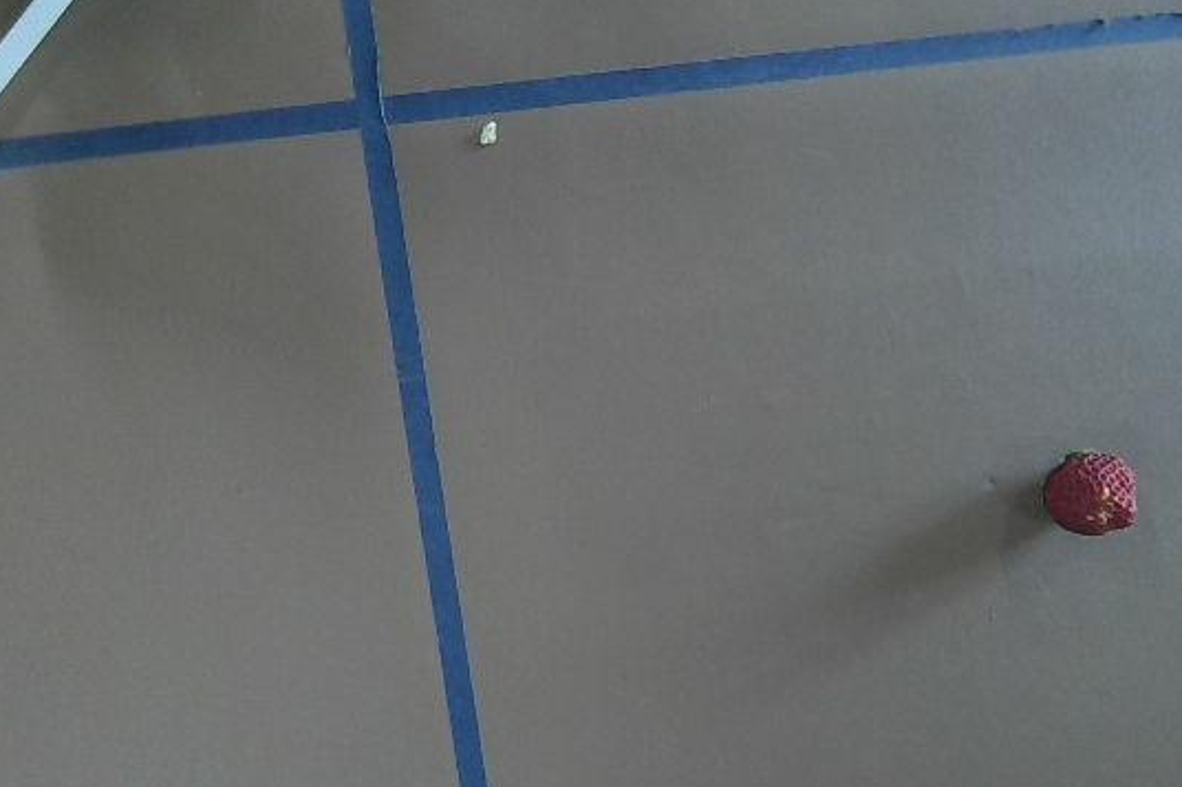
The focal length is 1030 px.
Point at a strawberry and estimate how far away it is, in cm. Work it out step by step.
Pixel: (1088, 494)
Opposite edges: (1090, 453), (1090, 534)
Size in pixels = 534 − 453 = 81 px
Real size ≈ 2.9 cm
Depth = focal length × real size / size in pixels = 1030 × 2.9 / 81 = 36.9 cm
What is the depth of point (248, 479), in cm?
36.1
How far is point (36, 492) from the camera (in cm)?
35.5
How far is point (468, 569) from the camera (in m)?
0.369
